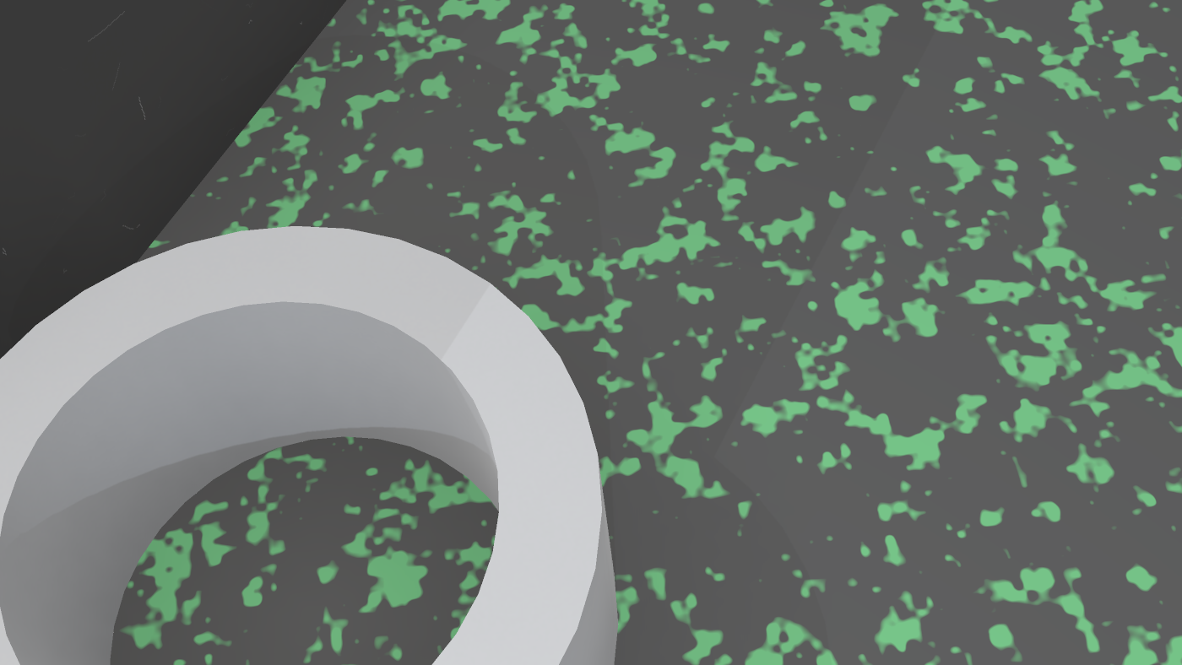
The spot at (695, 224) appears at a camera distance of 11.6 inches.
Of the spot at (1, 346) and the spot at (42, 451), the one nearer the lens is the spot at (42, 451).
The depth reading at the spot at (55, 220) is 10.7 inches.
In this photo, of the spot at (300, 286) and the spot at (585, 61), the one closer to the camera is the spot at (300, 286).
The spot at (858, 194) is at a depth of 11.7 inches.
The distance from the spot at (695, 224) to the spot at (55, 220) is 5.0 inches.
